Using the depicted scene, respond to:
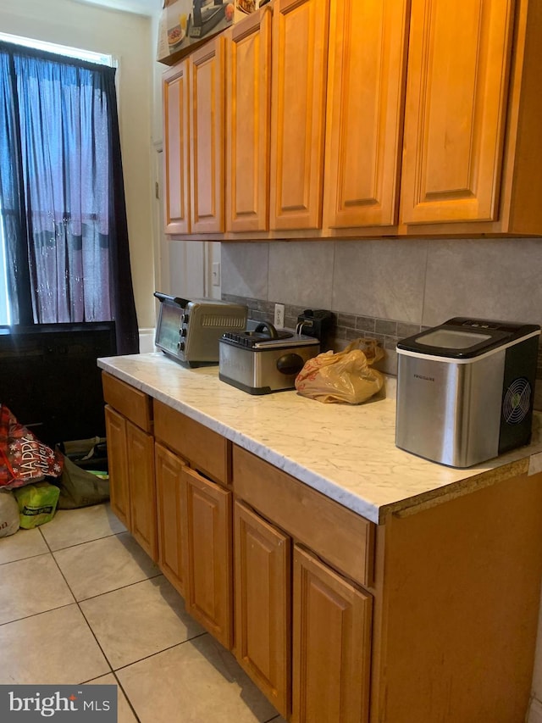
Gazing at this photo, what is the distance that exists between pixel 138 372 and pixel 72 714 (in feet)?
3.71

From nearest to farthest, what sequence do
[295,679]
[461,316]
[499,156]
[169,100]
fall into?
[499,156]
[295,679]
[461,316]
[169,100]

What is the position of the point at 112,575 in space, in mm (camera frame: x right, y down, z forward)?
(-667, 900, 2268)

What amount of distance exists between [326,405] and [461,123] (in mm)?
850

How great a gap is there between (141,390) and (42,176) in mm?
1888

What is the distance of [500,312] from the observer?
4.92 feet

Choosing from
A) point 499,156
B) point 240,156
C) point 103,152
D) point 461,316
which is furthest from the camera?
point 103,152

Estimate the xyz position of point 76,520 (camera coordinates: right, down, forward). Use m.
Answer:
(-0.98, 0.80, 2.72)

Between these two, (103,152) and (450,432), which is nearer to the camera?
(450,432)

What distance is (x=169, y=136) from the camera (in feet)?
7.79

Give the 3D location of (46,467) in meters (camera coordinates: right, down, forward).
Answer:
(-1.10, 0.52, 2.65)

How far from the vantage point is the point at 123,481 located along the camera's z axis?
7.59ft

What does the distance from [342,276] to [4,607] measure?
1.79m

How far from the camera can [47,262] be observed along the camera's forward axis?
3.25 meters

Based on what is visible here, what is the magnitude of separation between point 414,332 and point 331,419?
45cm

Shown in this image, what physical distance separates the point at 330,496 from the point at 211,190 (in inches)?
56.5

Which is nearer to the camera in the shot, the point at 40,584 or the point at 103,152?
the point at 40,584

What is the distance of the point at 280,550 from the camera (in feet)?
4.37

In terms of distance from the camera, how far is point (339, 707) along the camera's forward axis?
1.21 metres

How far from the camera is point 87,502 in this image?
112 inches

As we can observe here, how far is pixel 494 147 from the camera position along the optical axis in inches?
45.1

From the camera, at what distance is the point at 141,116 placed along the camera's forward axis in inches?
138
